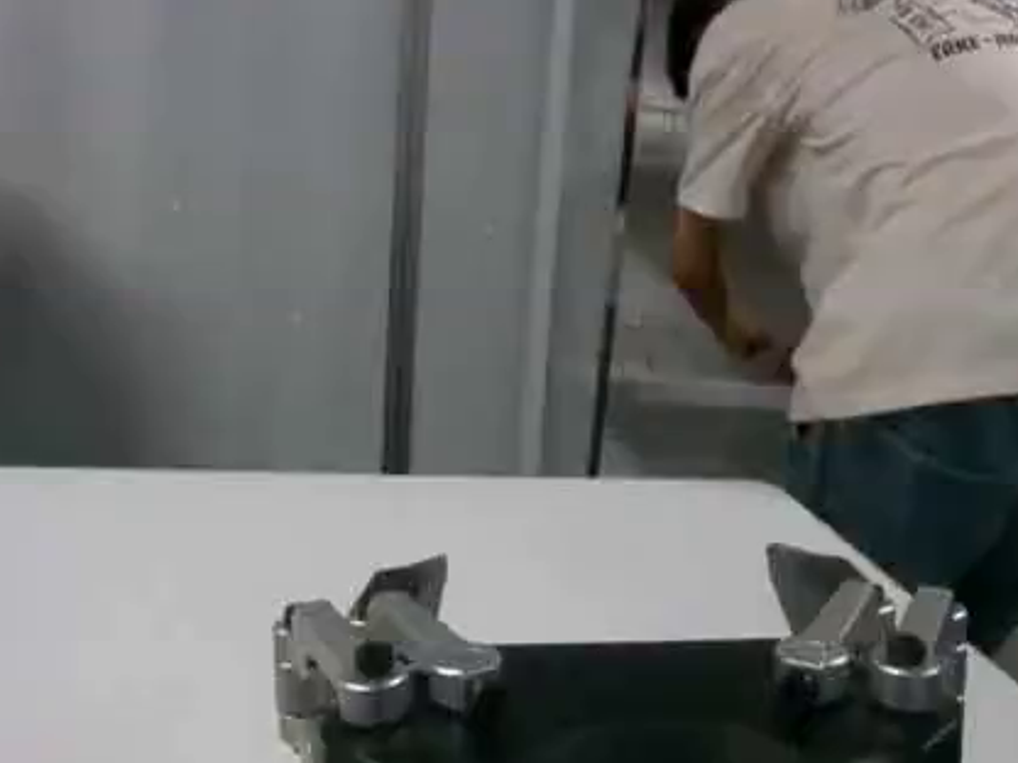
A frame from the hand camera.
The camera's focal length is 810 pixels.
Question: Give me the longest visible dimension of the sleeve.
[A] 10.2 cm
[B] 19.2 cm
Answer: B

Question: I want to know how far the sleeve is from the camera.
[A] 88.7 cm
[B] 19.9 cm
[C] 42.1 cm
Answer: A

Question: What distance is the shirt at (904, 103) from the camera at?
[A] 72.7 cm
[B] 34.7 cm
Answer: A

